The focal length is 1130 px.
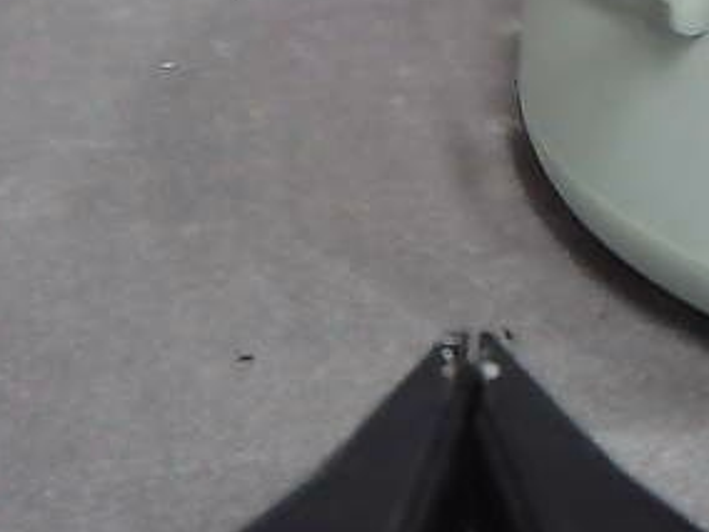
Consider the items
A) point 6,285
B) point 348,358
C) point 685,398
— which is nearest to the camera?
point 685,398

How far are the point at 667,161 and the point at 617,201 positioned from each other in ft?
0.09

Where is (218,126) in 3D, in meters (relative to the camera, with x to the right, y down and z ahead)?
(-0.049, -0.051, 0.414)

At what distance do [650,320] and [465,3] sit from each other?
8.51 inches

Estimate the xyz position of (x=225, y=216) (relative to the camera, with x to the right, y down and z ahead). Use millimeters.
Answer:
(-41, -16, 369)

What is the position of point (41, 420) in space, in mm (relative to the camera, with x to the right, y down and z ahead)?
(-78, 38, 303)

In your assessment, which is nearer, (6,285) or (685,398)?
(685,398)

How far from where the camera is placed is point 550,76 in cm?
31.5

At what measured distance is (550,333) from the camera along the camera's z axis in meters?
0.31

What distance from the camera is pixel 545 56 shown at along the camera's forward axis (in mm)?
316

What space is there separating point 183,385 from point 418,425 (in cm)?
20.8

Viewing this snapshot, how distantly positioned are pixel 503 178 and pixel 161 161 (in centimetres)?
11.8

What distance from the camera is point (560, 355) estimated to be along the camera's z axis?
12.06 inches

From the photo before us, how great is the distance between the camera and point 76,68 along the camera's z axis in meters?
0.46

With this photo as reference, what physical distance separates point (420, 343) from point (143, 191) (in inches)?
4.71

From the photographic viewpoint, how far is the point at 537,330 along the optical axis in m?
0.31

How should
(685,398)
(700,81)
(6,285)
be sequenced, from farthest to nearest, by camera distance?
1. (6,285)
2. (685,398)
3. (700,81)

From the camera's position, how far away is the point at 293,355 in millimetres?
315

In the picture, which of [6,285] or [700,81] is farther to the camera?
[6,285]

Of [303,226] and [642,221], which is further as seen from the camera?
[303,226]

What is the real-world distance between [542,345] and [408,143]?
0.11 m

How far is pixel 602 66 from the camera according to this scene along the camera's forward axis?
281mm

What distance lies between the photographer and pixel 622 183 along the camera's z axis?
0.960ft
